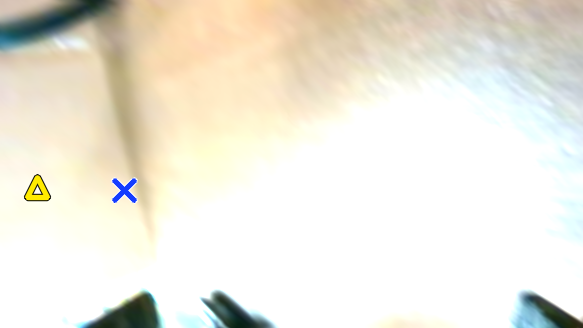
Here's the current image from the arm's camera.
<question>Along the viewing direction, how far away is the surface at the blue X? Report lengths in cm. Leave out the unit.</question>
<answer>76.2</answer>
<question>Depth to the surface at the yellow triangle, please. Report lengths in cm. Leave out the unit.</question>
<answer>70.5</answer>
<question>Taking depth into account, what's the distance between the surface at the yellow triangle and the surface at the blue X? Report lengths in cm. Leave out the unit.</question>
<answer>12.2</answer>
